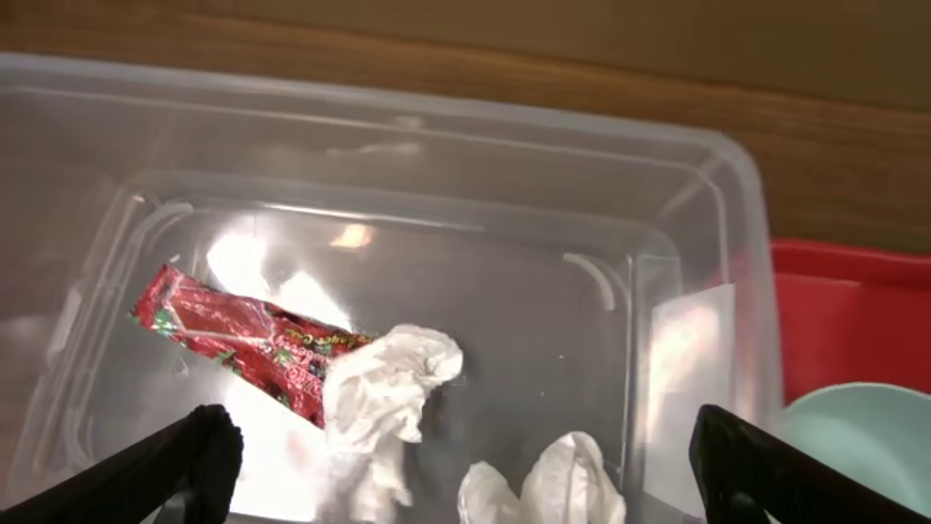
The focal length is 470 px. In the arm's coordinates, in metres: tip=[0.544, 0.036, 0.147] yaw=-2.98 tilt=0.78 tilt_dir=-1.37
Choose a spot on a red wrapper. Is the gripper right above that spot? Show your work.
Red wrapper: pixel (233, 338)
Spot straight below the gripper: (474, 426)
Gap right in the picture ≈ -0.121 m
Gap up in the picture ≈ 0.040 m
Picture right, in the arm's axes = (cos(yaw), sin(yaw)) = (cos(-2.98), sin(-2.98)) = (-0.987, -0.161)
Picture up, in the arm's axes = (-sin(yaw), cos(yaw)) = (0.161, -0.987)
Move = gap right · picture right + gap up · picture up = -0.121 · (-0.987, -0.161) + 0.040 · (0.161, -0.987) = (0.126, -0.020) m
Target = tip + move = (0.544, 0.036) + (0.126, -0.020) = (0.670, 0.016) m
Distance to move = √(0.126² + (-0.020)²) = 0.128 m
Lined up (within 0.02 m)? 0.128 ≥ 0.02, so no
